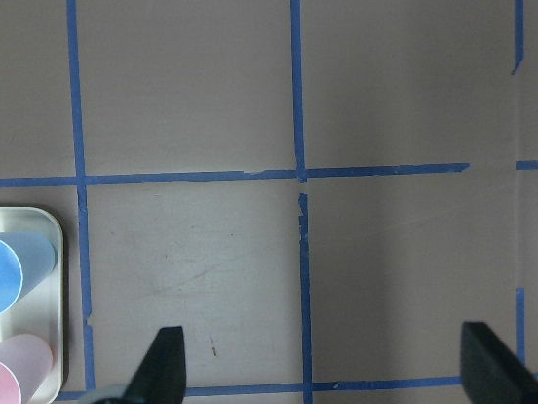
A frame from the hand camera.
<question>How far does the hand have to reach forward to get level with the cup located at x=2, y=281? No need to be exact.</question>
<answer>about 31 cm</answer>
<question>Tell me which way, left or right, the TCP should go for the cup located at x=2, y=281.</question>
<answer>left</answer>
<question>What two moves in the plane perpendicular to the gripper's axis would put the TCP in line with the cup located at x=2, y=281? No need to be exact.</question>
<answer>left 31 cm, down 9 cm</answer>
